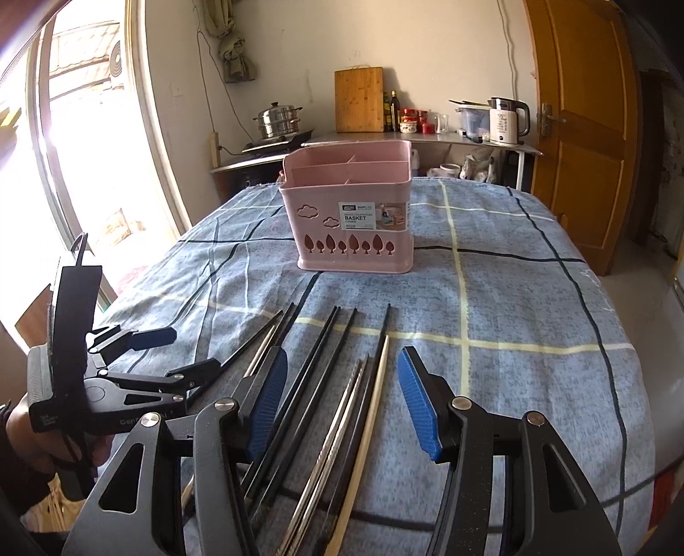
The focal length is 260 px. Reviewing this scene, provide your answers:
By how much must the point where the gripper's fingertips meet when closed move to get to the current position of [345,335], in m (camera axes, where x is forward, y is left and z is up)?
(0.112, -0.004, -0.008)

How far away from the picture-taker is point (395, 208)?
10.25 inches

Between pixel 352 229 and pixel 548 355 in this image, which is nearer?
pixel 548 355

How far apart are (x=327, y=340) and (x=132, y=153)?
1879 millimetres

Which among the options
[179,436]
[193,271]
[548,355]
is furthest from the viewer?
[193,271]

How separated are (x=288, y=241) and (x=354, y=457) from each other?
321 millimetres

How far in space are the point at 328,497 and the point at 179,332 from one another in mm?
244

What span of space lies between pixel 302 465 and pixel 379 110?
65.38 inches

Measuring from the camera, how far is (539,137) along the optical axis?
2.847ft

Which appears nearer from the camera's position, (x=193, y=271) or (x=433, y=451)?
(x=433, y=451)

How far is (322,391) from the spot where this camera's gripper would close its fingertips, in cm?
8.6

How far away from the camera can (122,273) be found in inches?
81.66

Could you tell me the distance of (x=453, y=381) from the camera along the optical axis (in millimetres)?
185

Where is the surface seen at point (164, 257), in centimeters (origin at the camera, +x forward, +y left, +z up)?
(44.5, 35.6, 6.1)

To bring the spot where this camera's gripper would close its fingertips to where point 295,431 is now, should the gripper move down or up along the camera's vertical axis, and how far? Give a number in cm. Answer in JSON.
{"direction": "down", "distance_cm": 7.1}

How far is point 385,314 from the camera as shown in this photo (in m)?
0.256

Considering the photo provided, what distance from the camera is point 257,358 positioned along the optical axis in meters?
0.232

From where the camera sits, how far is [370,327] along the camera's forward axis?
246 mm

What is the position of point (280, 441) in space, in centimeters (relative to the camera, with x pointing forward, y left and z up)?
(16.8, 4.5, -11.4)

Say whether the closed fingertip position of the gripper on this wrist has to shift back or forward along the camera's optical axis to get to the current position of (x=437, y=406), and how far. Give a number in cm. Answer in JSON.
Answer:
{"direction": "back", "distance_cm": 5.5}

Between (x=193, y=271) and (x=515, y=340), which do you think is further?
(x=193, y=271)

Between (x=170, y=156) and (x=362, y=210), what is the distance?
1426mm

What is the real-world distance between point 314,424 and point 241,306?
172 mm

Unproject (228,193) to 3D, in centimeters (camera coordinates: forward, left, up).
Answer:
(156.8, 75.1, 62.9)

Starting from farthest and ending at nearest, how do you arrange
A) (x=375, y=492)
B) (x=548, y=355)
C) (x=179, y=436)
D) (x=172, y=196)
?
(x=172, y=196) → (x=548, y=355) → (x=375, y=492) → (x=179, y=436)

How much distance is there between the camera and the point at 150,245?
7.934 ft

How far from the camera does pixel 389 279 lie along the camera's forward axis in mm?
296
